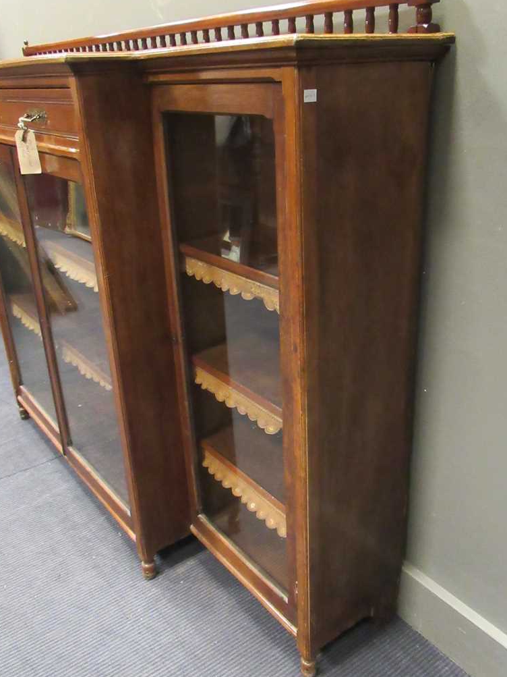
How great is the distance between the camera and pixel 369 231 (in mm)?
991

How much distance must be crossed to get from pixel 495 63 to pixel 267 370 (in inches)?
26.5

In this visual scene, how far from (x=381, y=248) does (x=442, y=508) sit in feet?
1.83

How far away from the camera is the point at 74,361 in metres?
1.73

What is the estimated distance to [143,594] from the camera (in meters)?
1.52

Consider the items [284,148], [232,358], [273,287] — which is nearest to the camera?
[284,148]

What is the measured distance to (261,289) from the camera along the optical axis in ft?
3.57

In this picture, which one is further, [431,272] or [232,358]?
[232,358]

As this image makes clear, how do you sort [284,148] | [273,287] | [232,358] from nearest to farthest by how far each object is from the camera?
[284,148], [273,287], [232,358]

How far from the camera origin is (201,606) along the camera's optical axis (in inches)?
58.1

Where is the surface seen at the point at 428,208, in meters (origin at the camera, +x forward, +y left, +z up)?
(1.07, -0.30, 0.22)

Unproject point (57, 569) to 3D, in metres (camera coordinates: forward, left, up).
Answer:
(1.62, 0.49, -0.58)

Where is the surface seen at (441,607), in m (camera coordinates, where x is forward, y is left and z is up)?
(1.29, -0.39, -0.55)

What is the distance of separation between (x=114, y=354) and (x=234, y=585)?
2.11 feet

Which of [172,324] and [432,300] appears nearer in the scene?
[432,300]

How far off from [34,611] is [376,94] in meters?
1.35

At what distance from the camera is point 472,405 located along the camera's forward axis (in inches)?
43.8

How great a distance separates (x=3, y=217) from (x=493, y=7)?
144cm

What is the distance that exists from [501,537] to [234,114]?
0.88 m

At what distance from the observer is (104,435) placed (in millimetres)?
1640

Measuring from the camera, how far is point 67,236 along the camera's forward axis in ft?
4.95

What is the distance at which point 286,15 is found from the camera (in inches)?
43.7

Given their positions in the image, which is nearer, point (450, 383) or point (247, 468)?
point (450, 383)
